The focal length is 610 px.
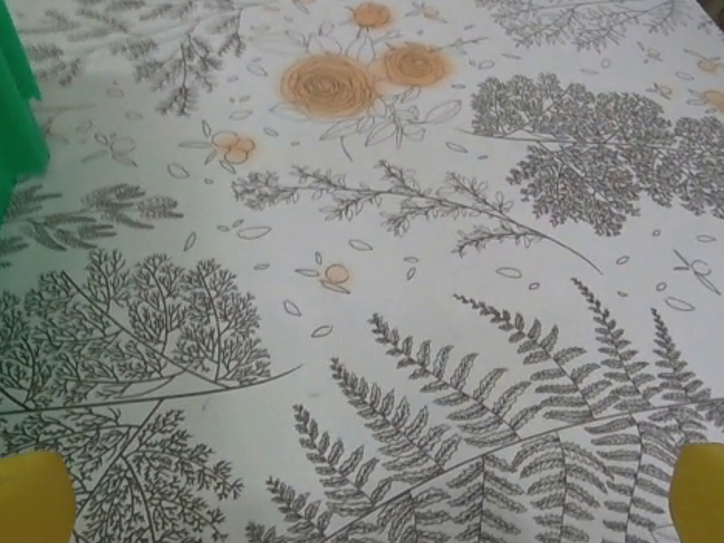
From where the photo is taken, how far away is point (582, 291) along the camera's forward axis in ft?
0.673

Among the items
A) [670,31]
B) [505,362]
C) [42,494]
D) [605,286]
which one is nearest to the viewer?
[42,494]

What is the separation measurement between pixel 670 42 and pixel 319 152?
197mm

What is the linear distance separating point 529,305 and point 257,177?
0.344 ft

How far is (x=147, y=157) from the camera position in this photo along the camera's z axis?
217 millimetres

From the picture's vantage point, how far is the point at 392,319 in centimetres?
19.1

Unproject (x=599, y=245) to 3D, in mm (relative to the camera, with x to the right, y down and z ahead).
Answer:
(86, -10, 218)

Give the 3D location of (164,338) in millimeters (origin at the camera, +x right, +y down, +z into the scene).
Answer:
(-58, 20, 179)

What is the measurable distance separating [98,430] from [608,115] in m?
0.230

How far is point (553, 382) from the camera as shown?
0.607 feet

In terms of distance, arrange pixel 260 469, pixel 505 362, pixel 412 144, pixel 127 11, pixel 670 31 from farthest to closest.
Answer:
pixel 670 31, pixel 127 11, pixel 412 144, pixel 505 362, pixel 260 469

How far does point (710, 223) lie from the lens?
0.230m

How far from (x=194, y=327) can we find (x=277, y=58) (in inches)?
5.15

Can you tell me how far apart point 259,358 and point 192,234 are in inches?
2.00

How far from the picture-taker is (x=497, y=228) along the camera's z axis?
0.216 m

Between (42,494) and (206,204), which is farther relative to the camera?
(206,204)

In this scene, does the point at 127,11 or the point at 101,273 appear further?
the point at 127,11

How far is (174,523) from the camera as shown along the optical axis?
0.152 m

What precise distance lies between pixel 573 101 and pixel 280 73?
0.418 ft

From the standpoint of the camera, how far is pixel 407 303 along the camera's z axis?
0.640ft

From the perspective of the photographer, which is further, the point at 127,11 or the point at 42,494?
the point at 127,11

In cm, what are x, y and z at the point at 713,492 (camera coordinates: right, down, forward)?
(4.9, 3.1, 8.5)

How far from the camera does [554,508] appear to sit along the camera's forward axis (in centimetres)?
16.5
